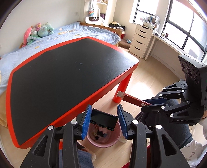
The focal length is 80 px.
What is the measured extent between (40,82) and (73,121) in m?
0.272

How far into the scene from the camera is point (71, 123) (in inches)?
2.80

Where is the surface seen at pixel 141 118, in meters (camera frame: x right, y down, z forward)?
(0.160, 0.143, 0.283)

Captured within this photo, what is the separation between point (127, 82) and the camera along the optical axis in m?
0.550

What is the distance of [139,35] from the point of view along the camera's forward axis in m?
1.229

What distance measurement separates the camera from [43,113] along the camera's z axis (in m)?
0.170

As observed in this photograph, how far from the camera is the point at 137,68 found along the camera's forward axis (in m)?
1.197

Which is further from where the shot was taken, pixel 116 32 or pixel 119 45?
pixel 119 45

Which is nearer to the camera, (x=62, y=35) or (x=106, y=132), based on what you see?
(x=106, y=132)

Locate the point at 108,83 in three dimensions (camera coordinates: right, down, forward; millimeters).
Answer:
(17, -2, 274)

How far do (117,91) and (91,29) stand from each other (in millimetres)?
1061

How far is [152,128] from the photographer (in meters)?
0.065

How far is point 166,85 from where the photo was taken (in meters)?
1.047

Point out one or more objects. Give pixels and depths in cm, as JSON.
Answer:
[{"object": "pink ribbed plastic bin", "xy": [114, 141], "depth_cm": 37.4}]

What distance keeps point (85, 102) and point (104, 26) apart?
1.242 meters

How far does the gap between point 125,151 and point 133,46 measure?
1726 millimetres

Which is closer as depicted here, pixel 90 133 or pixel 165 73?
pixel 90 133

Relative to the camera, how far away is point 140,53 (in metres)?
1.431
